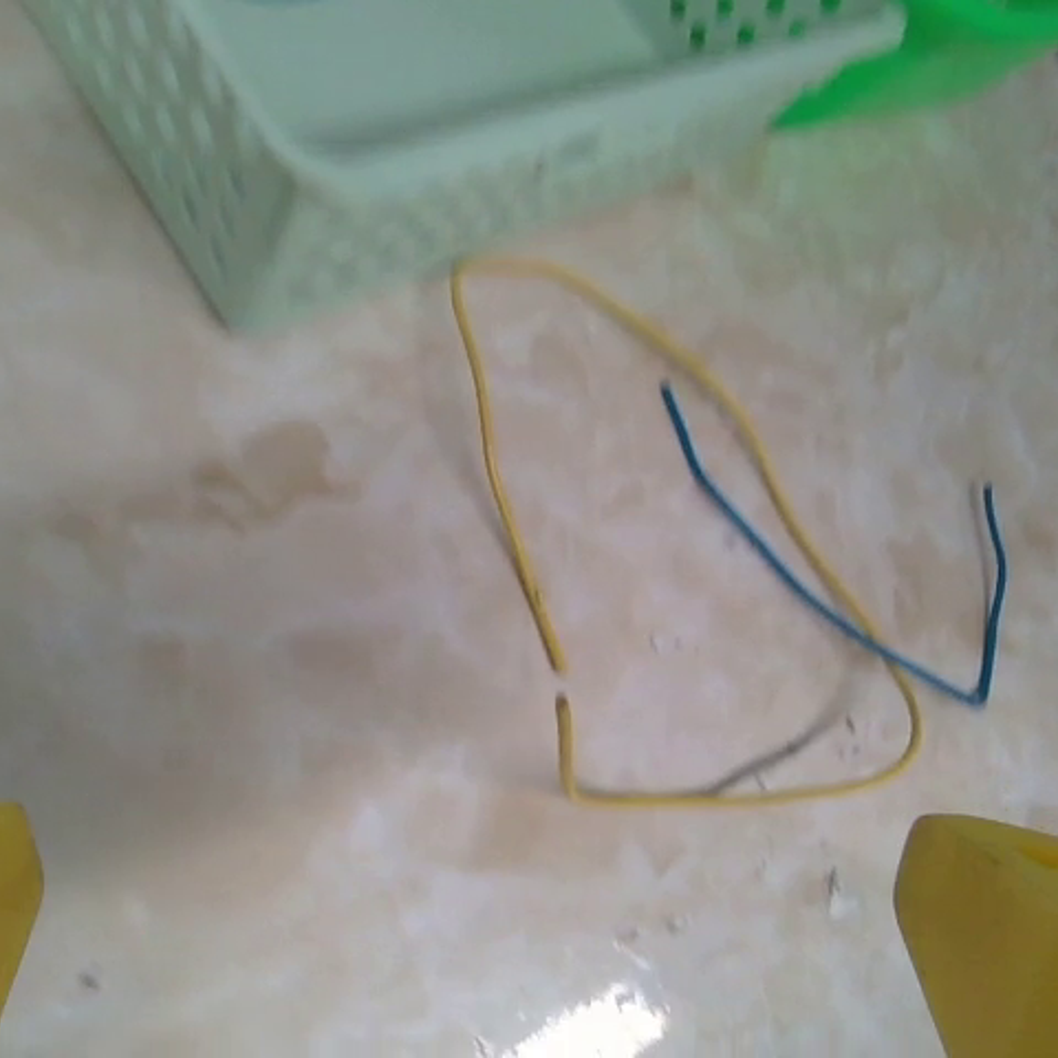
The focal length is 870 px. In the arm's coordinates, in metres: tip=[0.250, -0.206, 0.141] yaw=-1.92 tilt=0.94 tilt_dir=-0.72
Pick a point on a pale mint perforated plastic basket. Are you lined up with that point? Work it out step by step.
Pale mint perforated plastic basket: pixel (303, 208)
Where the gripper would land if it went straight down: (224, 874)
Gap right in the image ≈ -0.014 m (as if seen from straight overhead; perspective puts the point's pixel right of the landing spot)
Gap up in the image ≈ 0.126 m
Image right, in the arm's axes = (cos(yaw), sin(yaw)) = (cos(-1.92), sin(-1.92)) = (-0.342, -0.940)
Image up, in the arm's axes = (-sin(yaw), cos(yaw)) = (0.940, -0.342)
Move = gap right × image right + gap up × image up = -0.014 × (-0.342, -0.940) + 0.126 × (0.940, -0.342) = (0.123, -0.030) m
Goal = tip + move = (0.250, -0.206) + (0.123, -0.030) = (0.373, -0.236) m
Distance to move = √(0.123² + (-0.030)²) = 0.127 m
Lined up (within 0.02 m)? 0.127 ≥ 0.02, so no
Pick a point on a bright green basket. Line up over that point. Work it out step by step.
Bright green basket: pixel (964, 45)
Where the gripper would land if it went straight down: (224, 874)
Gap right in the image ≈ 0.214 m
Gap up in the image ≈ 0.280 m
Image right, in the arm's axes = (cos(yaw), sin(yaw)) = (cos(-1.92), sin(-1.92)) = (-0.342, -0.940)
Image up, in the arm's axes = (-sin(yaw), cos(yaw)) = (0.940, -0.342)
Move = gap right × image right + gap up × image up = 0.214 × (-0.342, -0.940) + 0.280 × (0.940, -0.342) = (0.190, -0.297) m
Goal = tip + move = (0.250, -0.206) + (0.190, -0.297) = (0.440, -0.503) m
Distance to move = √(0.190² + (-0.297)²) = 0.353 m
Lined up before the move (within 0.02 m)? 0.353 ≥ 0.02, so no
